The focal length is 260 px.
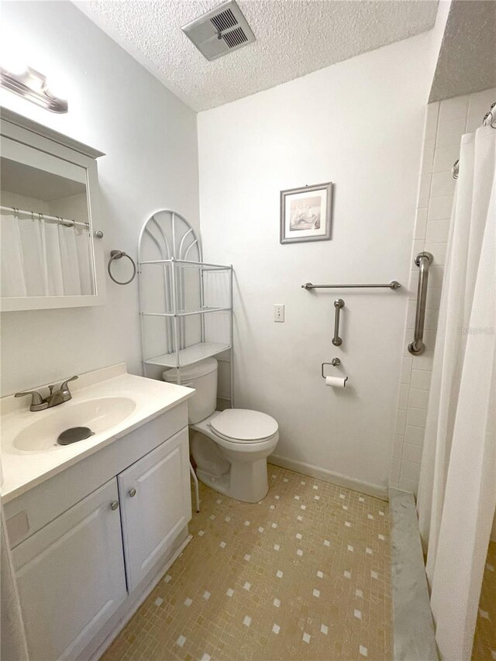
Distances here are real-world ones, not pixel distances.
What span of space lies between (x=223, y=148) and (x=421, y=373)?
1891mm

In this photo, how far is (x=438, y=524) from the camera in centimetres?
101

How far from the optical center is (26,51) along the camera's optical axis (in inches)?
40.3

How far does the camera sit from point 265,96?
5.37 ft

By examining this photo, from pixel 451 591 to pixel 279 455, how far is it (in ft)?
3.88

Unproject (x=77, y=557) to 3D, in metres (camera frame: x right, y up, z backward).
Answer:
(-0.54, -0.71, -0.83)

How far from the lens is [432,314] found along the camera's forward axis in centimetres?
136

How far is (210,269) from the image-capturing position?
1.98m

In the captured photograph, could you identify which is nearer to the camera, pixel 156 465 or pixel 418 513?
pixel 156 465

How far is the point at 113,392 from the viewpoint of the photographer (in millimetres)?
1262

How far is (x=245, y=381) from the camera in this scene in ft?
6.54

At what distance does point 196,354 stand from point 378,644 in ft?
4.96

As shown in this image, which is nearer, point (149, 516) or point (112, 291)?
point (149, 516)

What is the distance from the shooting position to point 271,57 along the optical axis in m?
1.40

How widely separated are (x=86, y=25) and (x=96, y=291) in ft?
3.99

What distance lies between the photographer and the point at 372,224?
146 centimetres

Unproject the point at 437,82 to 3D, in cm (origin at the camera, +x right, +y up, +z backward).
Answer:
(80, 105, -112)

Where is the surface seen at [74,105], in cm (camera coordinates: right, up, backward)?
(-78, 101, -118)

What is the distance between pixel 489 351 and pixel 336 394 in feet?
3.42

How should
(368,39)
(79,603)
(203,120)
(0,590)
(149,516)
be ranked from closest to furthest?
1. (0,590)
2. (79,603)
3. (149,516)
4. (368,39)
5. (203,120)

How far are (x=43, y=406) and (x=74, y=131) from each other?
1.21 meters

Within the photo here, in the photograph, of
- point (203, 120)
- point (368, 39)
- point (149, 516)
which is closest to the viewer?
point (149, 516)

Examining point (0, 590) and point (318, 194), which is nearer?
point (0, 590)
